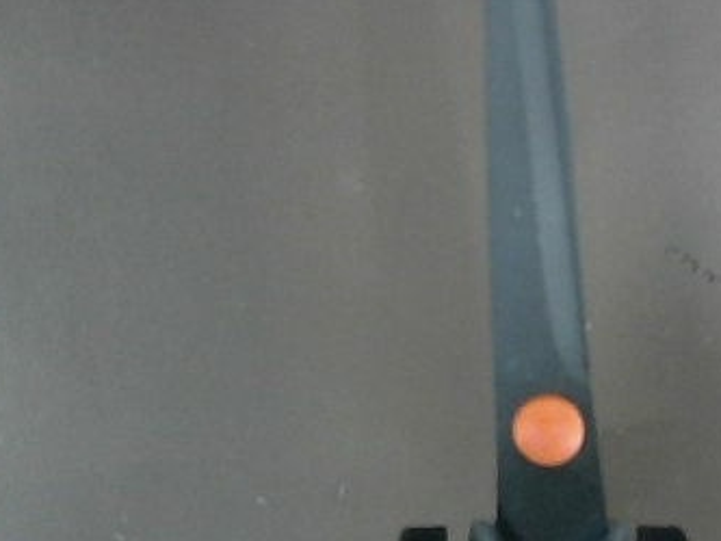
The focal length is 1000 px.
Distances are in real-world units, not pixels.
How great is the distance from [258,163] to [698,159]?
0.244 feet

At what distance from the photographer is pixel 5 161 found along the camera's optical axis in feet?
0.579

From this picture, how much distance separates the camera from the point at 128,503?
0.181 metres

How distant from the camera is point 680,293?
0.168m

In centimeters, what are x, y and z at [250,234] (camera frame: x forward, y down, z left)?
(17.4, -0.6, 1.9)

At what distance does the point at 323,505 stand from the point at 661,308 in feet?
0.225

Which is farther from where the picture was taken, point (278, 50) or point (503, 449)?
point (278, 50)

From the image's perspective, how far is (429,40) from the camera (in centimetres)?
16.8

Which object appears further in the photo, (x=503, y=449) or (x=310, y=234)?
(x=310, y=234)

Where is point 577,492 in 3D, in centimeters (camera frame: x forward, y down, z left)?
(14.3, 3.2, -3.1)

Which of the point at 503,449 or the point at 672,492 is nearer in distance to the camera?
the point at 503,449

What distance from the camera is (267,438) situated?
0.177 metres

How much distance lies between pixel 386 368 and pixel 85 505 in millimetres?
59

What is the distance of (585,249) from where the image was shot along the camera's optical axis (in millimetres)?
169

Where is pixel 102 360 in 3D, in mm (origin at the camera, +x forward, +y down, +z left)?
(178, 16, 44)

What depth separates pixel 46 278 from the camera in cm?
17.8

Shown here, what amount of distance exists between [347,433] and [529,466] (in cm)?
4.1

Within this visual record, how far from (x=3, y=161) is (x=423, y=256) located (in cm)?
7.3

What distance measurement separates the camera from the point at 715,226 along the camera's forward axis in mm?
166

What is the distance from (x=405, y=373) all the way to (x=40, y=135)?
0.241ft

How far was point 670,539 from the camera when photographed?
14.8 cm
